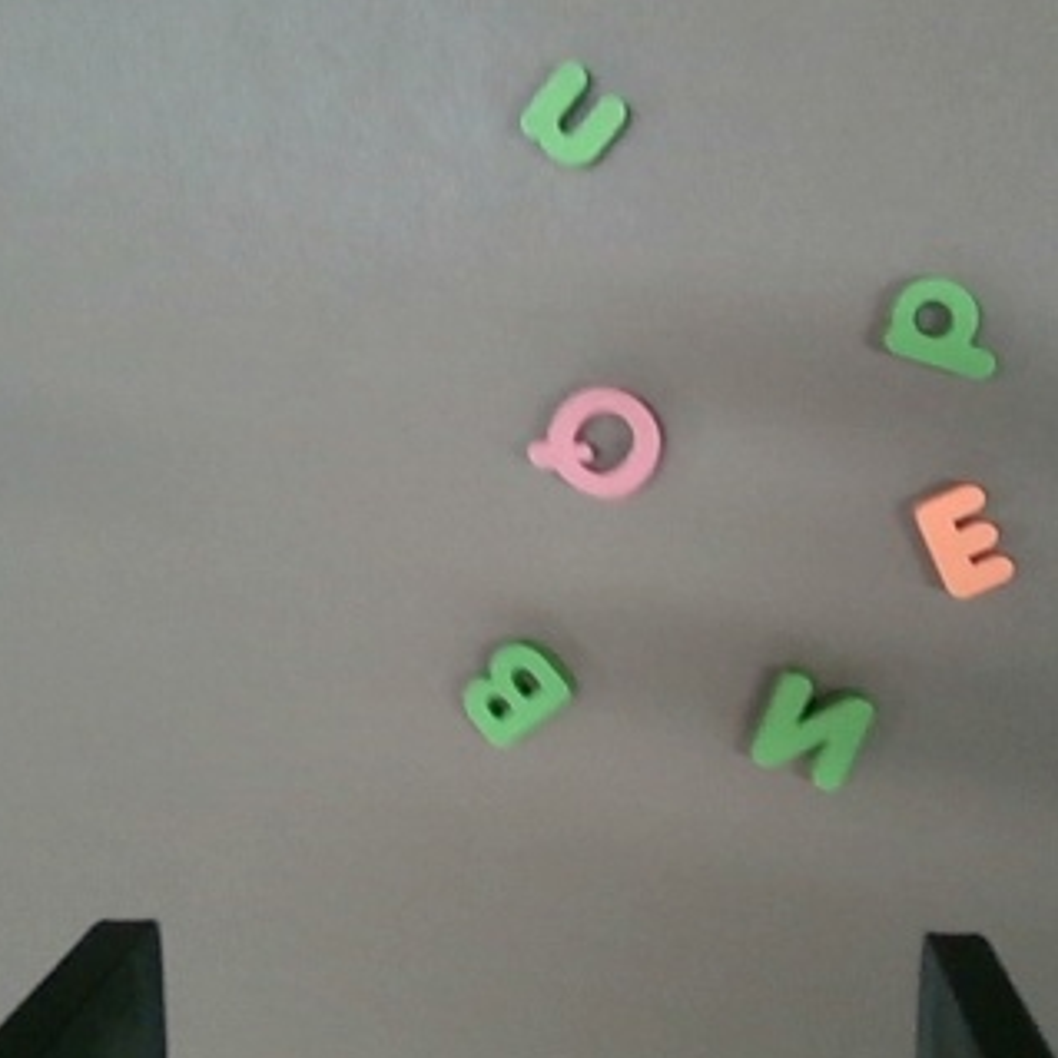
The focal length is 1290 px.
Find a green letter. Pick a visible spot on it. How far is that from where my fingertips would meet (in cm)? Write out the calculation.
Where the fingertips would meet: at (543, 994), depth ≈ 16.4 cm
Green letter: at (800, 724), depth ≈ 39.5 cm
Forward = object depth - fingertip depth = 39.5 - 16.4 = 23.1 cm
Right of the fingertips ≈ 6.5 cm
Down from the fingertips ≈ 0.4 cm
Distance = √(forward² + right² + down²) = √(23.1² + 6.5² + 0.4²) = 24.0 cm
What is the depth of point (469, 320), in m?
0.383
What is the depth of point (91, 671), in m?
0.412
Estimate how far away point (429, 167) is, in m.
0.374
